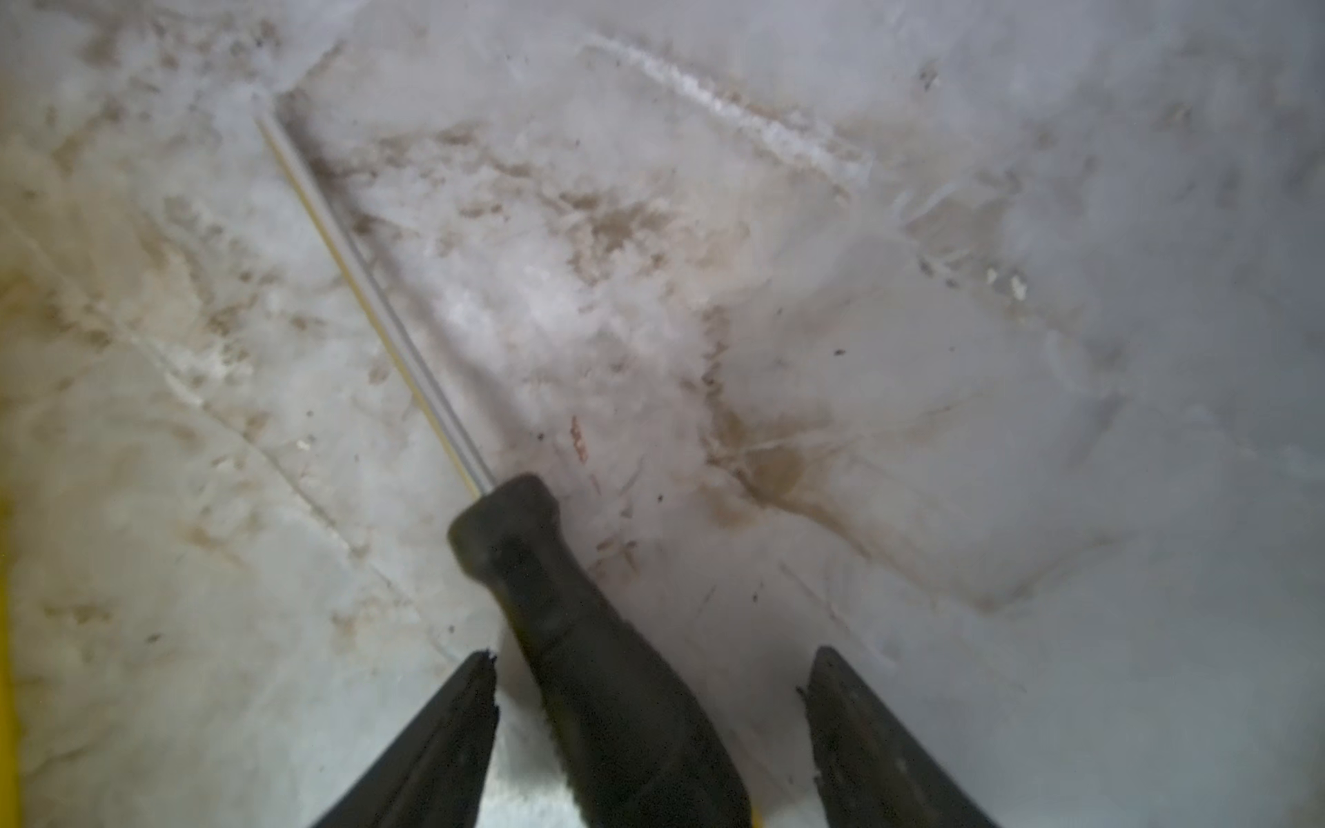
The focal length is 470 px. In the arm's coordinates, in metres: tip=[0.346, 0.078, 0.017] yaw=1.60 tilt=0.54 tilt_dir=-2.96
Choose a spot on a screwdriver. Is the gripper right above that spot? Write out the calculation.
Screwdriver: at (651, 769)
Going straight down, the gripper lands at: (647, 675)
Gap right in the picture ≈ 0.002 m
Gap up in the picture ≈ -0.010 m
Picture right, in the arm's axes = (cos(yaw), sin(yaw)) = (cos(1.60), sin(1.60)) = (-0.029, 1.000)
Picture up, in the arm's axes = (-sin(yaw), cos(yaw)) = (-1.000, -0.029)
Move = gap right * picture right + gap up * picture up = 0.002 * (-0.029, 1.000) + (-0.010) * (-1.000, -0.029) = (0.010, 0.002) m
Goal = tip + move = (0.346, 0.078) + (0.010, 0.002) = (0.356, 0.080) m
Distance to move = sqrt(0.010^2 + 0.002^2) = 0.010 m
Lined up (within 0.02 m)? 0.010 < 0.02, so yes
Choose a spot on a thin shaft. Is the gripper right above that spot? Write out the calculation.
Thin shaft: at (411, 366)
Going straight down, the gripper lands at: (647, 675)
Gap right in the picture ≈ -0.053 m
Gap up in the picture ≈ 0.061 m
Picture right, in the arm's axes = (cos(yaw), sin(yaw)) = (cos(1.60), sin(1.60)) = (-0.029, 1.000)
Picture up, in the arm's axes = (-sin(yaw), cos(yaw)) = (-1.000, -0.029)
Move = gap right * picture right + gap up * picture up = -0.053 * (-0.029, 1.000) + 0.061 * (-1.000, -0.029) = (-0.059, -0.055) m
Goal = tip + move = (0.346, 0.078) + (-0.059, -0.055) = (0.287, 0.023) m
Distance to move = sqrt((-0.059)^2 + (-0.055)^2) = 0.081 m
Lined up (within 0.02 m)? 0.081 >= 0.02, so no
